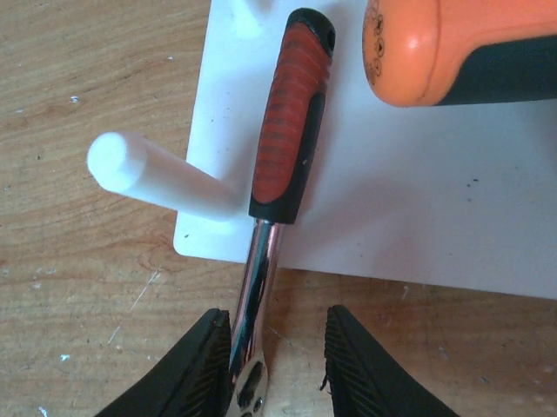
Query: Check if the surface at 365,366 is closer to camera than the surface at 68,151. (yes/no)
Result: yes
Query: What's the range from the camera to the surface at 548,270? Round it. Spell it out.
Result: ten centimetres
Query: Along the viewing direction, how far away is the surface at 100,242? Round it. Spell it out.
Result: sixteen centimetres
Query: what is distance of the surface at 52,69 to the camera
Round it. Spell it out.
Result: eighteen centimetres
Query: The surface at 52,69 and the surface at 394,154: distance? Round it. Spell it out.
Result: nineteen centimetres
Query: How far does the camera sit from the surface at 394,154? Round it. Spell it out.
Result: eleven centimetres
Query: What's the range from the camera to the surface at 307,380? Round it. Spell it out.
Result: twelve centimetres
